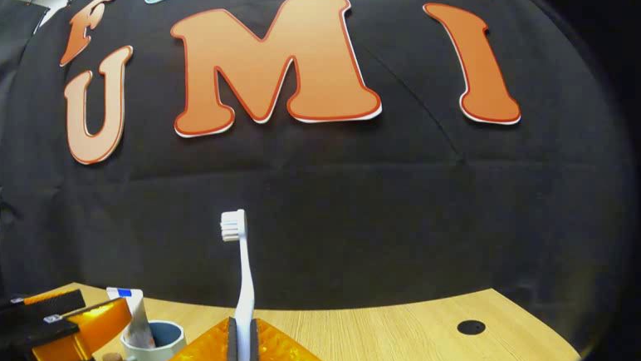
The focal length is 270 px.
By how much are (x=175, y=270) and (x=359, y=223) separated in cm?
37.9

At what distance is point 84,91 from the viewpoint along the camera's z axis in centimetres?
44.3

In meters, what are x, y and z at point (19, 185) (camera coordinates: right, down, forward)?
(-0.917, -0.018, 0.419)

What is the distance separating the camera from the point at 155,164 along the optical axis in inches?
17.21

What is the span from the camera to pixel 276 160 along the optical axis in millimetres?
422

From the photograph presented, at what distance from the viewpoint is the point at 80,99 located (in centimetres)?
44.5

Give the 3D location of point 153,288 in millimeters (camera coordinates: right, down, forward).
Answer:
(-361, 275, 458)

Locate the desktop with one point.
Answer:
(472, 328)

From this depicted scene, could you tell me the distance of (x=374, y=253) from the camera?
0.433 m

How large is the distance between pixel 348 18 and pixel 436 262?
498mm

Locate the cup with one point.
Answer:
(154,345)

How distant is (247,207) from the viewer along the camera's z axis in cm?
43.3

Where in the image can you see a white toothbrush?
[243, 291]

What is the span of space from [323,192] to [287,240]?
11.1cm

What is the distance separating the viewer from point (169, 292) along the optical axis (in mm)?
458

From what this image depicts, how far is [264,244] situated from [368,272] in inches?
7.60

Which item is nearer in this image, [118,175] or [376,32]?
[376,32]

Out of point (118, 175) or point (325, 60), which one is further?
point (118, 175)

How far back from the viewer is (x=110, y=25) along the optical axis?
426 millimetres
